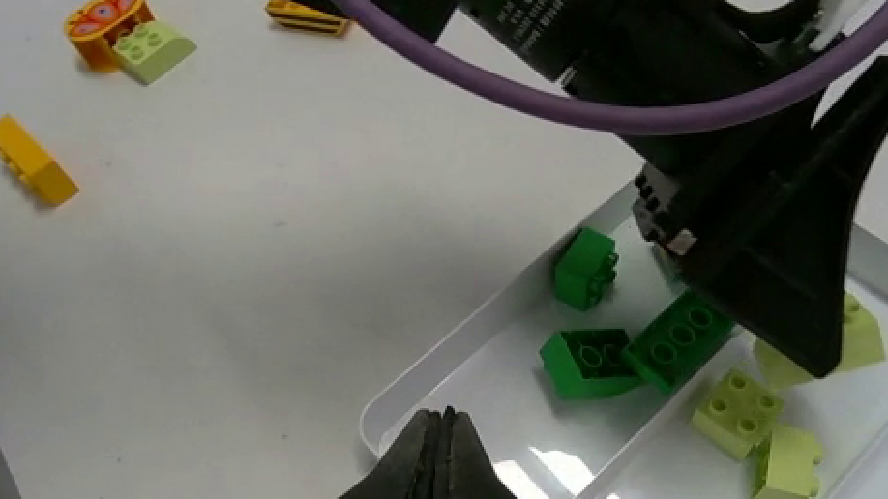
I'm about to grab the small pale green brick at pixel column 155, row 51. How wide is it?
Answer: 5 centimetres.
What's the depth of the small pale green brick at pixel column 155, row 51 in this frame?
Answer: 54 centimetres.
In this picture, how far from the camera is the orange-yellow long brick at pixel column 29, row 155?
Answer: 49 centimetres.
